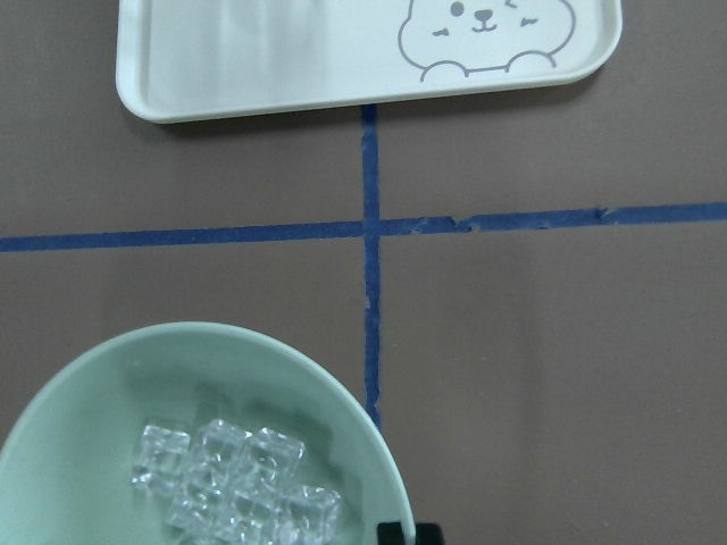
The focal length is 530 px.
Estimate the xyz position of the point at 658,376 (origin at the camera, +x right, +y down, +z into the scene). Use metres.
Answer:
(0.158, 0.057, 0.282)

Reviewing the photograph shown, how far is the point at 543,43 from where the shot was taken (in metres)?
0.31

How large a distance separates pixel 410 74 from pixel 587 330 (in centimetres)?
18.3

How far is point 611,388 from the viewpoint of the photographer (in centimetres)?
28.5

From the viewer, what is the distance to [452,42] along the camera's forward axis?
31.9cm

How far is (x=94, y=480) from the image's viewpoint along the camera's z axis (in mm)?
198

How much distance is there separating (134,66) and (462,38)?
0.706 ft

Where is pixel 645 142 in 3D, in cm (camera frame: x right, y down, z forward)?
(15.9, -7.3, 29.7)

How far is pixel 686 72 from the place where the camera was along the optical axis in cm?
29.8

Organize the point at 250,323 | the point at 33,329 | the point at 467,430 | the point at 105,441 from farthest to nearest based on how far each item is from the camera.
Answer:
the point at 33,329 → the point at 250,323 → the point at 467,430 → the point at 105,441

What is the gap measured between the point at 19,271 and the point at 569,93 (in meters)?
0.37

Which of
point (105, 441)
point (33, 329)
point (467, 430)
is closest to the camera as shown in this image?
point (105, 441)

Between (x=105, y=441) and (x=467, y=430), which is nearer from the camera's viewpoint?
(x=105, y=441)

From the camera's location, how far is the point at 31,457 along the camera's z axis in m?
0.19

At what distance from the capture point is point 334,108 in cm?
33.0

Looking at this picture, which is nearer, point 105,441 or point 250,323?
point 105,441

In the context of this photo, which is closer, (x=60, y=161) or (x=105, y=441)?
(x=105, y=441)

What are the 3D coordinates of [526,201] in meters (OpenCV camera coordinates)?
(0.093, -0.040, 0.304)

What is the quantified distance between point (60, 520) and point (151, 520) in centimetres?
3.2

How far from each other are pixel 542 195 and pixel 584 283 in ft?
0.18

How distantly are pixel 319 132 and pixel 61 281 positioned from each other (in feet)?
0.65

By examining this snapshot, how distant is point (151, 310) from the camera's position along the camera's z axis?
33.4 centimetres

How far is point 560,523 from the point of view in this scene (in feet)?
0.92
